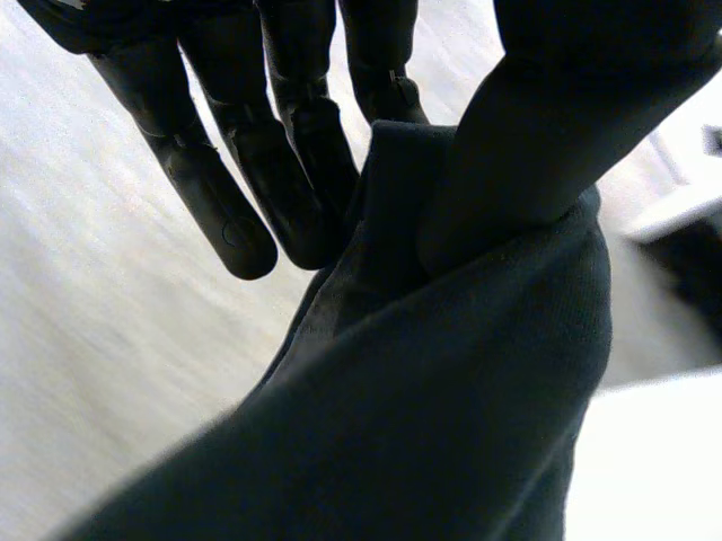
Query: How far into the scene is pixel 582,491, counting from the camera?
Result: about 52.4 cm
